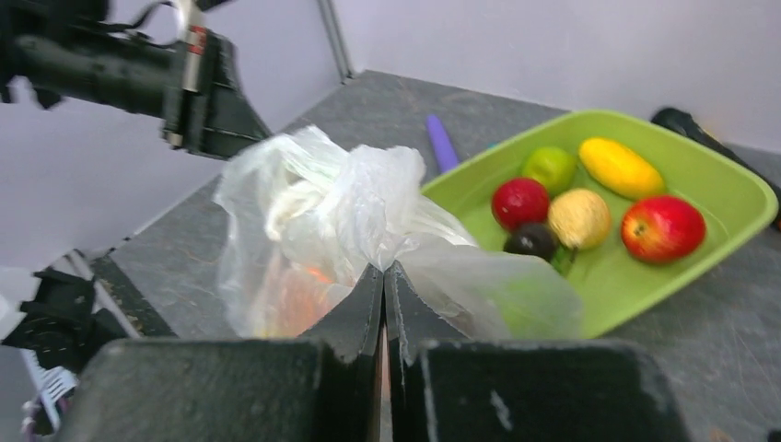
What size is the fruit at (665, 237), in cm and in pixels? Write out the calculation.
Real span ~ 7.3 cm
Edges: (650, 198), (675, 260)
Span in pixels = sqrt((675 - 650)**2 + (260 - 198)**2) = 67 px
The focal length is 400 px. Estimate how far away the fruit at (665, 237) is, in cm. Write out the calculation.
Distance from the camera = focal length * real span / span in pixels = 400 * 7.3 / 67 = 43.6 cm
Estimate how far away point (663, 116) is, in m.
0.592
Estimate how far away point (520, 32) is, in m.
0.688
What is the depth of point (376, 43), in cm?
93.1
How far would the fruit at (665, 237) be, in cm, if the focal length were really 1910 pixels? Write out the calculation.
Distance from the camera = focal length * real span / span in pixels = 1910 * 7.3 / 67 = 208.1 cm
